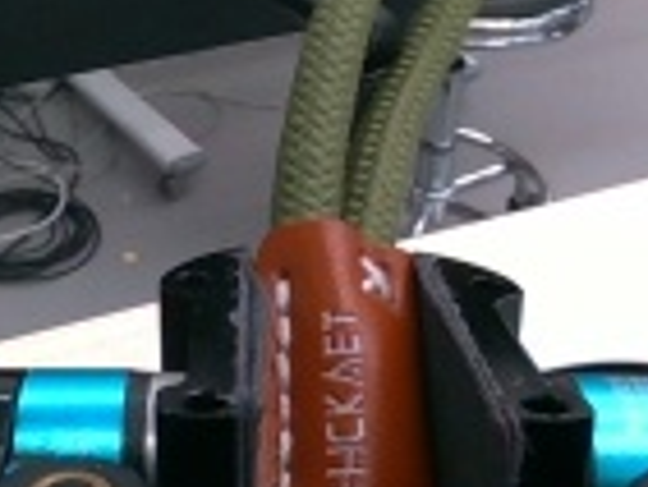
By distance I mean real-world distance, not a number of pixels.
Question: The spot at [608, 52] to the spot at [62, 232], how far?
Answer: The distance from the spot at [608, 52] to the spot at [62, 232] is 1.23 m.

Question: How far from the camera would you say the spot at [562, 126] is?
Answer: Seen from the camera, the spot at [562, 126] lies at a depth of 1.89 m.

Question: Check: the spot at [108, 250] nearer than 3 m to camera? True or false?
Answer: True

